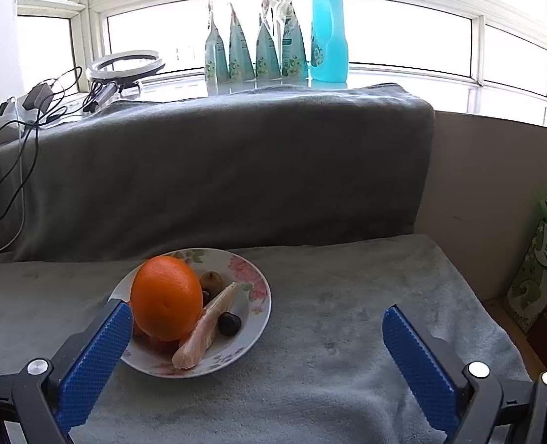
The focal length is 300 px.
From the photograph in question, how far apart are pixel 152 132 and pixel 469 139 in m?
0.453

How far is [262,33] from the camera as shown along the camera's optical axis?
0.622 meters

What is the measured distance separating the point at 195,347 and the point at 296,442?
0.116 meters

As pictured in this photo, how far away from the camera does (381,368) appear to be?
0.243 metres

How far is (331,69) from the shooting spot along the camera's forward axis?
1.953ft

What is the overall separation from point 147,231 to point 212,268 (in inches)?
5.12

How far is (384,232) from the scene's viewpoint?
17.26 inches

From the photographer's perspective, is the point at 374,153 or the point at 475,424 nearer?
the point at 475,424

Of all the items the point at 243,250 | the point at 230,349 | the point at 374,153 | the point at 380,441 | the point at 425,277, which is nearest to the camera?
the point at 380,441

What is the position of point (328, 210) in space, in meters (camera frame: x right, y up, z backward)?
(0.076, 0.016, -0.413)

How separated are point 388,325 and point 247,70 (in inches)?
27.51

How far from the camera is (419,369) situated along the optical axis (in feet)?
0.260

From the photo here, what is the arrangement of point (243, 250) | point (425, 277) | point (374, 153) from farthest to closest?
1. point (243, 250)
2. point (374, 153)
3. point (425, 277)

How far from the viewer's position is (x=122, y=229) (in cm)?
40.6

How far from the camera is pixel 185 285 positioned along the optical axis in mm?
238

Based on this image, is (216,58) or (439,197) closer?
(439,197)

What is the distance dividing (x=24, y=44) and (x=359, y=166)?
93.0 cm

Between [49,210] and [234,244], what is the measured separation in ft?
0.976

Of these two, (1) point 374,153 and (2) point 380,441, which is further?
(1) point 374,153

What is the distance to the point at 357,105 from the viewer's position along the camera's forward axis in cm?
34.7

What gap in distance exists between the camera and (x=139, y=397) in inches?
8.80

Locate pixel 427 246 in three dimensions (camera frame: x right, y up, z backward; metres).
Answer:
(0.217, -0.034, -0.387)

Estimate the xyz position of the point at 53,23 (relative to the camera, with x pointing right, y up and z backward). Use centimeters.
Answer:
(-72.3, 66.9, -64.4)
